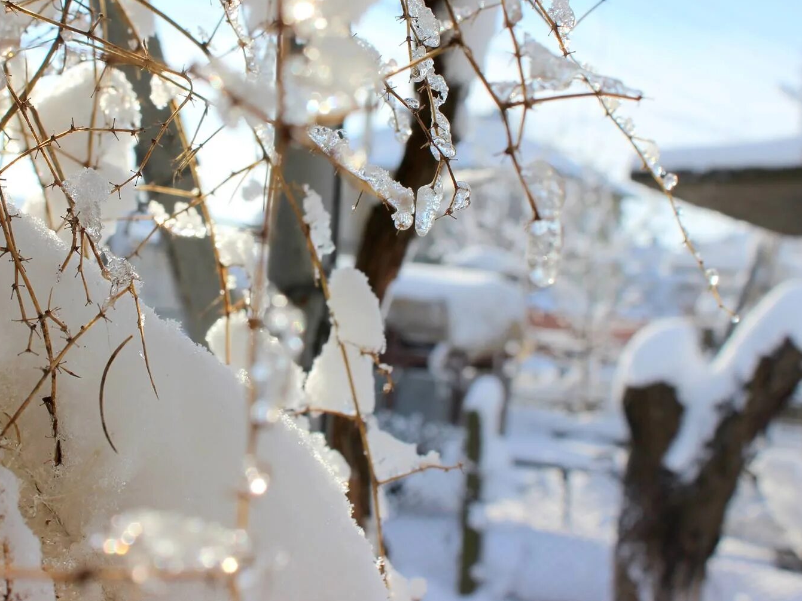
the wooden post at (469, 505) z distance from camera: 400 cm
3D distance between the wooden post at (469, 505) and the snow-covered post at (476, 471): 14 cm
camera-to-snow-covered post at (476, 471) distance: 398 cm
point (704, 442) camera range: 318 cm
